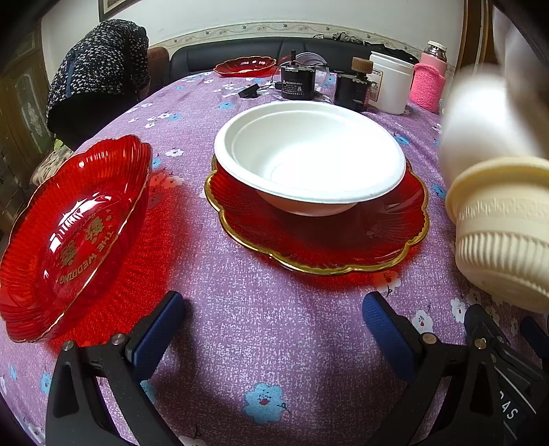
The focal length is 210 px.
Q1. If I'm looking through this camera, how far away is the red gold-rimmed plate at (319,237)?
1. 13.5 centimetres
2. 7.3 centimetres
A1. 1

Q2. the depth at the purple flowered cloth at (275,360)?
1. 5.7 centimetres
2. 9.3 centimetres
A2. 2

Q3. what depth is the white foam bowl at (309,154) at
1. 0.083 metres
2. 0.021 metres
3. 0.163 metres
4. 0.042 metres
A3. 3

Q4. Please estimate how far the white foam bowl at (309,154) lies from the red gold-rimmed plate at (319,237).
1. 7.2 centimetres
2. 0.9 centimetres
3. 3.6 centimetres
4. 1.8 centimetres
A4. 1

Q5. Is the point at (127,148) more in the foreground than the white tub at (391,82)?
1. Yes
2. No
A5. 1

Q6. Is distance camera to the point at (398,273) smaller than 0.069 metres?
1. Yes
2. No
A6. 2

